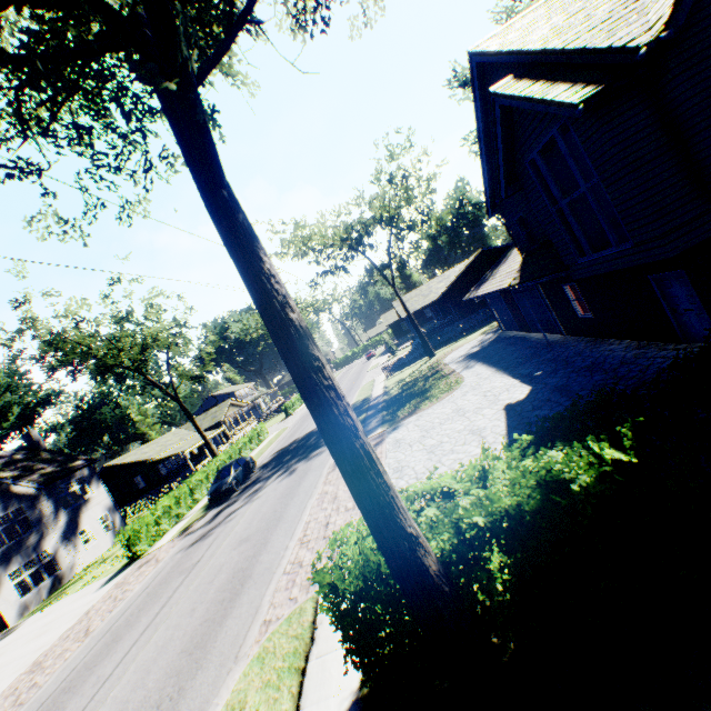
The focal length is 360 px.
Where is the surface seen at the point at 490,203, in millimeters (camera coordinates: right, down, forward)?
(6247, -7018, 16453)

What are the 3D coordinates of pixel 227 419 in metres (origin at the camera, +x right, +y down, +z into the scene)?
(-23.00, 11.45, 63.72)

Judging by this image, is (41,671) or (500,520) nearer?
(500,520)

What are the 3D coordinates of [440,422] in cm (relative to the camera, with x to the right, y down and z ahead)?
(361, 286, 1510)

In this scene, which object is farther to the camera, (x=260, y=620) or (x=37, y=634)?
(x=37, y=634)

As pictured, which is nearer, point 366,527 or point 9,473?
point 366,527

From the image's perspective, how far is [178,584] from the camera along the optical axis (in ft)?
44.7

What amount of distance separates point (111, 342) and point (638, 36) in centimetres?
3943

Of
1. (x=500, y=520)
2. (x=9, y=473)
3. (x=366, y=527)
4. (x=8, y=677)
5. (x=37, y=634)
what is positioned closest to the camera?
(x=500, y=520)

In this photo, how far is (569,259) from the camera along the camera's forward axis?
11.4 meters

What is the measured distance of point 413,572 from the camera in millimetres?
4340

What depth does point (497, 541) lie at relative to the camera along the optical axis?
4652 millimetres

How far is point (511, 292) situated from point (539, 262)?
22.8 ft

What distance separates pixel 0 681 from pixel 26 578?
1251 cm

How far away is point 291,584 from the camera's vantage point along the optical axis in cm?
932

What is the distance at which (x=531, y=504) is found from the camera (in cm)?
461

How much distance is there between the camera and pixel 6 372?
58719 mm

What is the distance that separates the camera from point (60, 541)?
2617 cm

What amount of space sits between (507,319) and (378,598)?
22909 mm

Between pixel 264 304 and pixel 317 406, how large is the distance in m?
1.43

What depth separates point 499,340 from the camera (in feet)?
79.6

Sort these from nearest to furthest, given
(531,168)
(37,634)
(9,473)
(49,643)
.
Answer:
(531,168), (49,643), (37,634), (9,473)

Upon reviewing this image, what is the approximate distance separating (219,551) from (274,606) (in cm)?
708
